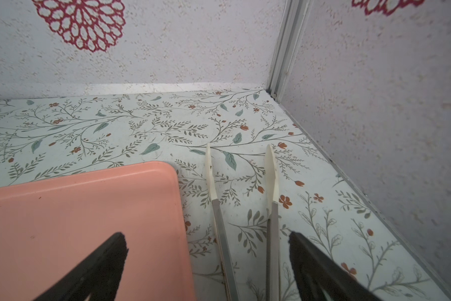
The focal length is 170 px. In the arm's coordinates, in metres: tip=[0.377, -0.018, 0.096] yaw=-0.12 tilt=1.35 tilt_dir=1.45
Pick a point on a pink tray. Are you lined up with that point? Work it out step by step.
Pink tray: at (40, 224)
Spot straight below the gripper: (206, 287)
Error right in the image ≈ -0.179 m
Error up in the image ≈ 0.052 m
Image right, in the arm's axes = (cos(yaw), sin(yaw)) = (cos(-0.12), sin(-0.12)) = (0.993, -0.120)
Image up, in the arm's axes = (-sin(yaw), cos(yaw)) = (0.120, 0.993)
Move = error right × image right + error up × image up = -0.179 × (0.993, -0.120) + 0.052 × (0.120, 0.993) = (-0.172, 0.073) m
Goal = tip + move = (0.377, -0.018) + (-0.172, 0.073) = (0.205, 0.055) m
Length of the move = √((-0.172)² + 0.073²) = 0.187 m
Lined up (within 0.02 m)? 0.187 ≥ 0.02, so no
